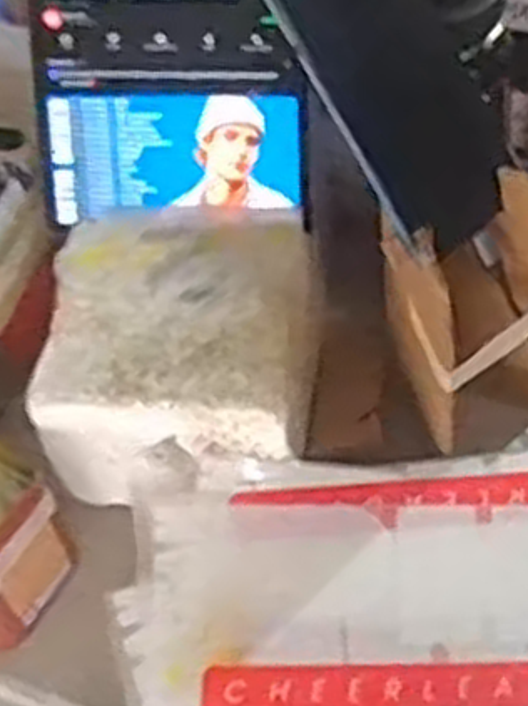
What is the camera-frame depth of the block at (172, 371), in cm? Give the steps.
Edges: (129, 214), (129, 507)
True size across the view ≈ 17.0 cm
Size in pixels = 507 − 214 = 293 px
Focal length ≈ 1240 px
Distance = focal length × true size / size in pixels = 1240 × 17.0 / 293 = 71.9 cm
